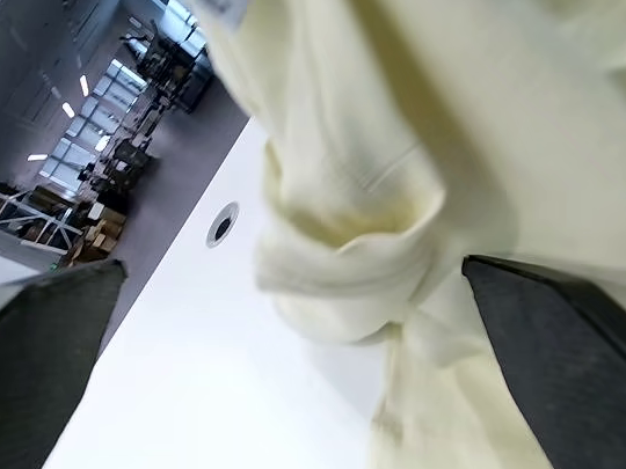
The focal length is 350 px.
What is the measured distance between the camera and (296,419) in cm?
18.4

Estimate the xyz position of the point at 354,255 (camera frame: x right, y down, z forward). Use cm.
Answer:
(1.1, 0.6, 9.4)

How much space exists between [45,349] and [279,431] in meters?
0.15

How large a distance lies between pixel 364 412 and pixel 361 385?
0.01 metres

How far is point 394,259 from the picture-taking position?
93 millimetres

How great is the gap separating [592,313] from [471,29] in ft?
0.19

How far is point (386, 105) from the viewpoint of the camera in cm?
8.2

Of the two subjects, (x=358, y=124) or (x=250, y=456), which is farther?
(x=250, y=456)

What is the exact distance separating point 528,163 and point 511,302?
32 mm

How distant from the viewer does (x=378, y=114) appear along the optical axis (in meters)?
0.08

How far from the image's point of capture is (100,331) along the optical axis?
0.08 meters

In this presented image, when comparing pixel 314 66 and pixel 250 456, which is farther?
pixel 250 456

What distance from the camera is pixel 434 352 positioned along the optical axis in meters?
0.13

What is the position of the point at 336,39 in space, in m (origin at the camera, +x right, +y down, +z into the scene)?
(0.005, -0.043, 0.082)

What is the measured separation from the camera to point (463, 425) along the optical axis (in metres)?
0.12

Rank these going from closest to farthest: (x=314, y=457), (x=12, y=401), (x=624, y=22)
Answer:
(x=12, y=401), (x=624, y=22), (x=314, y=457)

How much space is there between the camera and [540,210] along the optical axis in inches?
3.34

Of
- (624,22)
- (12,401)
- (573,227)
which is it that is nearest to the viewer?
(12,401)

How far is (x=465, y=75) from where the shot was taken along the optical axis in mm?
78

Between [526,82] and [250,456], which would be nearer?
[526,82]

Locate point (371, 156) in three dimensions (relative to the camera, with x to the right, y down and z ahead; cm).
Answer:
(1.4, -1.9, 8.6)

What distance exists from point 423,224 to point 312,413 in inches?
5.33

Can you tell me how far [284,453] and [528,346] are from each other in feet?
0.51
